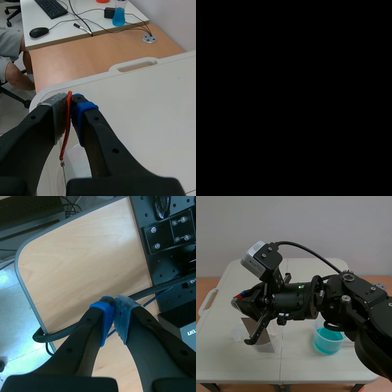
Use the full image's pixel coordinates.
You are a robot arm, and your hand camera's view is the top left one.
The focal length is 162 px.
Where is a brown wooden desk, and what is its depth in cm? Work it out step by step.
Position in the image: (95, 56)
Edges: (33, 71), (166, 35)
Apparent size = √((166 − 33)² + (71 − 35)²) = 138 px
Real size ≈ 68.2 cm
Distance from the camera = focal length × real size ÷ apparent size = 162 × 68.2 ÷ 138 = 80.1 cm
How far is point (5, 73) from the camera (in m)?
0.941
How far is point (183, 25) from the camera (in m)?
0.704
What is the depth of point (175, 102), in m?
0.338
